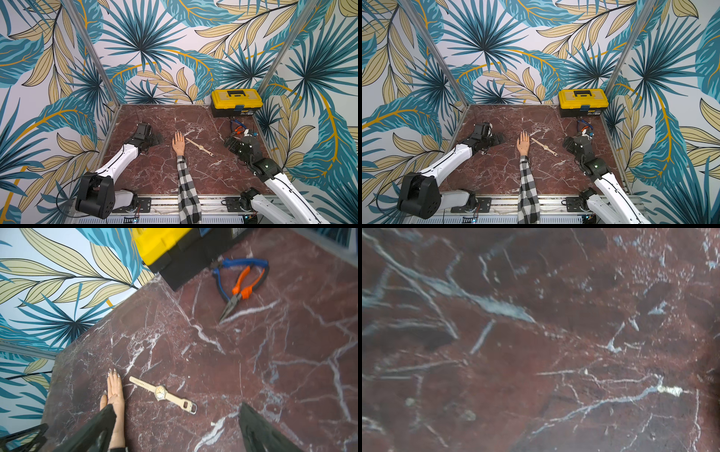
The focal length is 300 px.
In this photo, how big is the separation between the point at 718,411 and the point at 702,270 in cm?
10.4

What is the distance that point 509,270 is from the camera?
198mm

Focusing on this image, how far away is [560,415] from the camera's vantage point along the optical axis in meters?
0.202

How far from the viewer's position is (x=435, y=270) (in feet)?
0.640

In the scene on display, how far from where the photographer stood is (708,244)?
0.681ft

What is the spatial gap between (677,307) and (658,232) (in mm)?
56

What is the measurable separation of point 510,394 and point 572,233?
103 millimetres

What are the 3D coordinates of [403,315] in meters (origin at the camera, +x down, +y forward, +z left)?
(-0.015, 0.195, 0.071)

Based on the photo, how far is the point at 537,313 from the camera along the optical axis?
0.200m

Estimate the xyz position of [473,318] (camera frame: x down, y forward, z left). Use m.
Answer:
(-0.013, 0.197, 0.036)

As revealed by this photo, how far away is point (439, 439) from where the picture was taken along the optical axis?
19.8cm

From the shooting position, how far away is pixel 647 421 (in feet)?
0.678

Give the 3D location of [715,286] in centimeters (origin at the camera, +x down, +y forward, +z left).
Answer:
(-3.8, 20.9, -13.7)

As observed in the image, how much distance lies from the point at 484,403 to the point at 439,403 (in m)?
0.022

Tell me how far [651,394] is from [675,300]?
0.222 ft

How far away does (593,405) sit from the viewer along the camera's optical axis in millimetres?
203

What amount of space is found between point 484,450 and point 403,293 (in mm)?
94

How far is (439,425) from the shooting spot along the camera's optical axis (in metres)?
0.198
